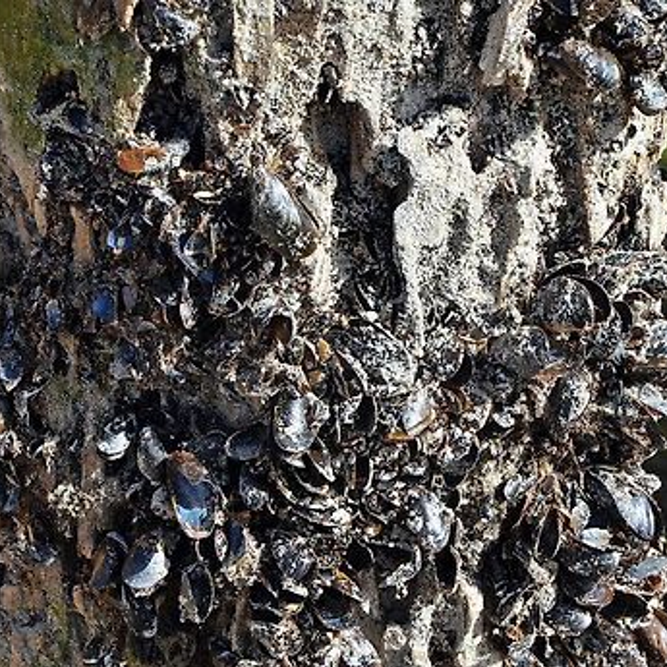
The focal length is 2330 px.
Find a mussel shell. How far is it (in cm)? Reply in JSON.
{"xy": [281, 217], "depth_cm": 86.6}
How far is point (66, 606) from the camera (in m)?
0.95
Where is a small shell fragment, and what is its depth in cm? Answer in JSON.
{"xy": [192, 493], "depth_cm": 89.5}
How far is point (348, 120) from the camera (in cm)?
89.3
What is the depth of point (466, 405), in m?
0.92
